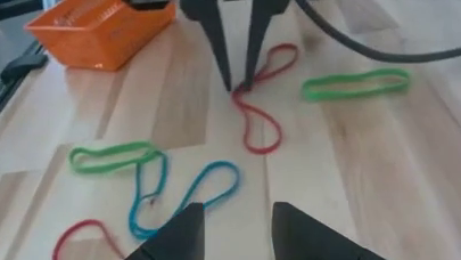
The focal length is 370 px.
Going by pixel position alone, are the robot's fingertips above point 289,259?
Yes.
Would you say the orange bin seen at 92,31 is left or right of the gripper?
Left.
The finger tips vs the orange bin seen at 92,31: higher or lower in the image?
Lower.
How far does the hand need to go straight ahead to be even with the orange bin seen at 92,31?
27.0 centimetres.
